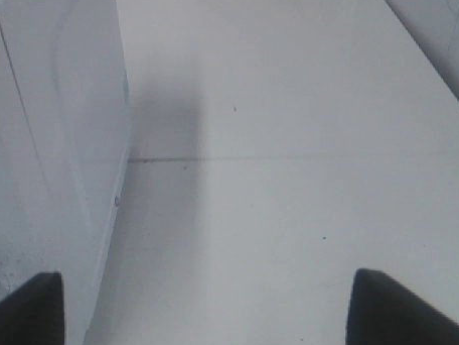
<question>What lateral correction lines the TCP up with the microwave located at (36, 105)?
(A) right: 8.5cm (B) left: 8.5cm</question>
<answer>(B) left: 8.5cm</answer>
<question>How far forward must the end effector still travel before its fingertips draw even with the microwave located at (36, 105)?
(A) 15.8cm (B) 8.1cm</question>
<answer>(A) 15.8cm</answer>
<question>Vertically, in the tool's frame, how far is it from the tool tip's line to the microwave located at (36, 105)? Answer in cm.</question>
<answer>Up: 1.3cm</answer>
